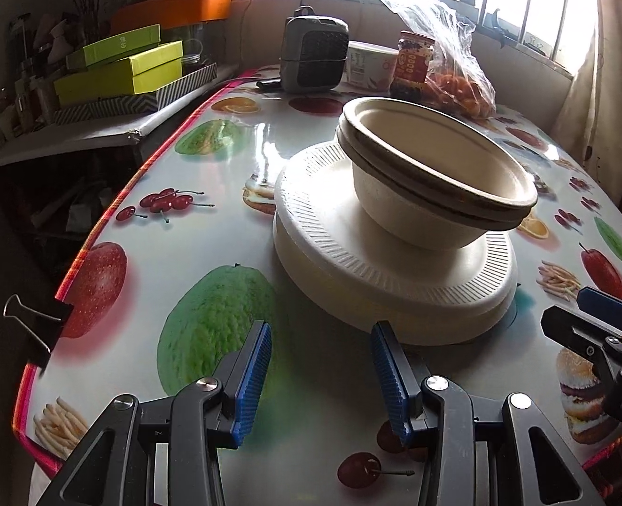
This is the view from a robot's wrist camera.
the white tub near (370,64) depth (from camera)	440 mm
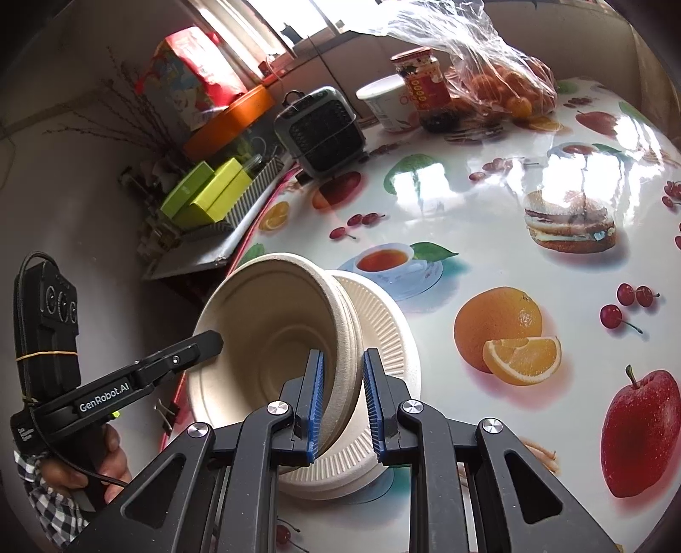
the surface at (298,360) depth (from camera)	175 mm
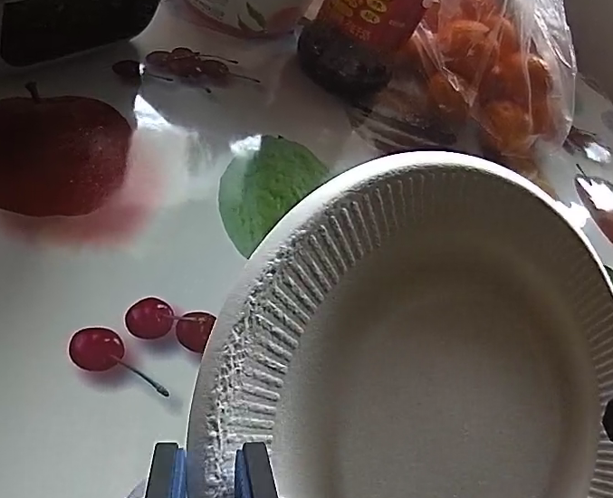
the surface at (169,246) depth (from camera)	232 mm
